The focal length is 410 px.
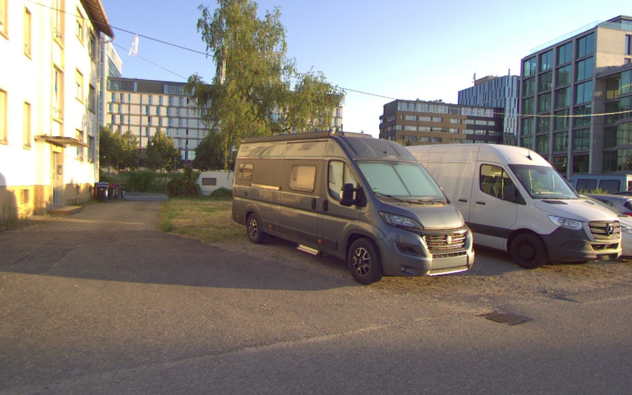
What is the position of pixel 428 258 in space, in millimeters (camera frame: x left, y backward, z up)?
(-1712, -6393, -890)

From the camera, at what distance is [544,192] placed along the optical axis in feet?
28.5

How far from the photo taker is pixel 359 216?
6642mm

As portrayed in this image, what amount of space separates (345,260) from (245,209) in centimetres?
344

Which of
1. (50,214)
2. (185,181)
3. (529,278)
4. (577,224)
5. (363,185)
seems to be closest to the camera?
(363,185)

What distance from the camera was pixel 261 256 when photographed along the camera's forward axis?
8.02 meters

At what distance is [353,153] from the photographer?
7175 millimetres

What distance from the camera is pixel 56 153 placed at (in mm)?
15099

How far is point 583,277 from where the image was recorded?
7.91 m

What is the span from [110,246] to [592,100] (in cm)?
7391

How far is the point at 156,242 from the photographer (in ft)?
27.9

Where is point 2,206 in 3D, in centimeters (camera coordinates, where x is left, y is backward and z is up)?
(870, -1079, -24)

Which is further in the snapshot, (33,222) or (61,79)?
(61,79)

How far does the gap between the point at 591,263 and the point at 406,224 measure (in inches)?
209

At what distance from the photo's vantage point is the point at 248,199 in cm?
1008

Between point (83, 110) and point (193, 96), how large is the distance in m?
6.13

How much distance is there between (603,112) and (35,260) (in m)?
76.8

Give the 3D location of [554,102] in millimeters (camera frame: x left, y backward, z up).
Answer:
(-40377, -71968, 15556)

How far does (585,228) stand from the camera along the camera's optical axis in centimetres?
809

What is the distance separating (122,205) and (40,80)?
599cm

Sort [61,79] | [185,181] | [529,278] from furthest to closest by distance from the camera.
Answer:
[185,181]
[61,79]
[529,278]

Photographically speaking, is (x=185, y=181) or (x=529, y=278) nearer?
(x=529, y=278)
